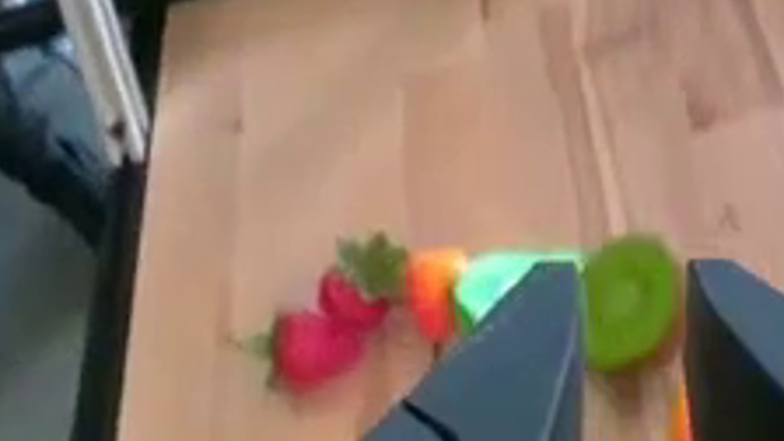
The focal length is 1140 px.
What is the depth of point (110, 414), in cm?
49.0
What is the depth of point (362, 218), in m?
0.519
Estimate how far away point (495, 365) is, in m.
0.079
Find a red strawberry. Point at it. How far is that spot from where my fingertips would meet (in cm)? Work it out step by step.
Where the fingertips would meet: pixel (650, 298), depth ~ 10.9 cm
Red strawberry: pixel (313, 348), depth ~ 45.9 cm
Forward = object depth - fingertip depth = 45.9 - 10.9 = 35.0 cm
Right of the fingertips ~ -10.3 cm
Down from the fingertips ~ 8.0 cm
Straight-line distance = sqrt(forward**2 + right**2 + down**2) = sqrt(35.0**2 + (-10.3)**2 + 8.0**2) = 37.4 cm
